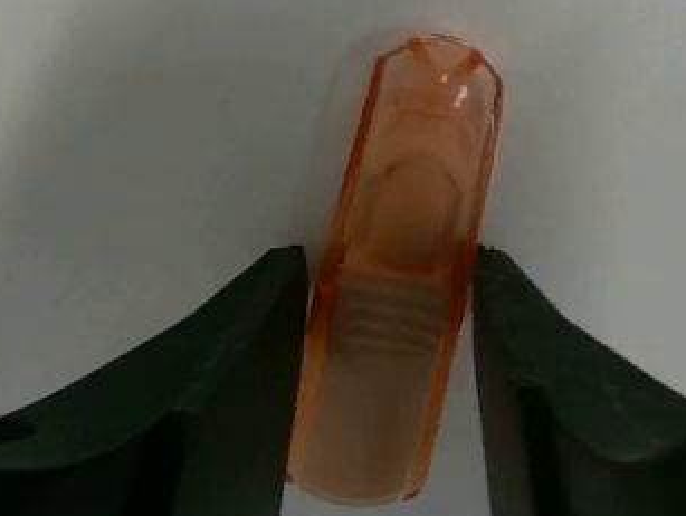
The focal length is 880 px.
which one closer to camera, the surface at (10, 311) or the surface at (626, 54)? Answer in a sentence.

Pretty sure it's the surface at (626, 54).

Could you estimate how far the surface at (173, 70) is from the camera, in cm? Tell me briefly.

13.4 cm from the camera.

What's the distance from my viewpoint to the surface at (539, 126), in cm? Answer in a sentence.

Its depth is about 13.5 cm.

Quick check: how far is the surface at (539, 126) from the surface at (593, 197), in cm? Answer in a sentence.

It comes to 1.6 cm.

